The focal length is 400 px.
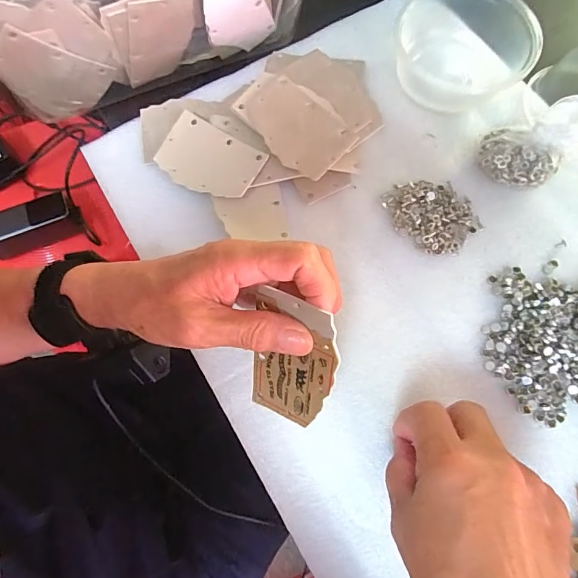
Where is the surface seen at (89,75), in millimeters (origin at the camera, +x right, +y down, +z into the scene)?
(-167, -178, 331)

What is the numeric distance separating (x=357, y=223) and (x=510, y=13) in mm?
228

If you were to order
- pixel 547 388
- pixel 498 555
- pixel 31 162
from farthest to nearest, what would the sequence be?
pixel 31 162 > pixel 547 388 > pixel 498 555

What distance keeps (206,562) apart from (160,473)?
88mm

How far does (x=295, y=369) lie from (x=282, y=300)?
43 millimetres

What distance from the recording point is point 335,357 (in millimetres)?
215

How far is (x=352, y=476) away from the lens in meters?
0.271

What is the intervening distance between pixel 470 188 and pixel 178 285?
262mm

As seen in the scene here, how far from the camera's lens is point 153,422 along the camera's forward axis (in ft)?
1.267

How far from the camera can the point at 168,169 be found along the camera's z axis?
1.094 ft

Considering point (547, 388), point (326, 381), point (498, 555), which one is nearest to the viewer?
point (498, 555)

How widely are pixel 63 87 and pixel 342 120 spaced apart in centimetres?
23.3

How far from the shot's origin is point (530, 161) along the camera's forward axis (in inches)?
12.69

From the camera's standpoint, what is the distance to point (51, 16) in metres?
0.279

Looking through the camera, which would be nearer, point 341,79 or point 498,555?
point 498,555

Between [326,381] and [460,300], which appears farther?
[460,300]

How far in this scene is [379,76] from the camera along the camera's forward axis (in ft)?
1.233

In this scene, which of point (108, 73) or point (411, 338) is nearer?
point (411, 338)

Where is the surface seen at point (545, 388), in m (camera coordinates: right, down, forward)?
(0.177, 0.070, 0.286)

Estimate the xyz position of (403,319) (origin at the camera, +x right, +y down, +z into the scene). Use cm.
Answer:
(8.4, 2.3, 30.3)

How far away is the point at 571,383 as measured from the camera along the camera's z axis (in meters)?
0.289

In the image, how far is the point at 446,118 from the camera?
36.1 centimetres

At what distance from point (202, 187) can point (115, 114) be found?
14.7cm
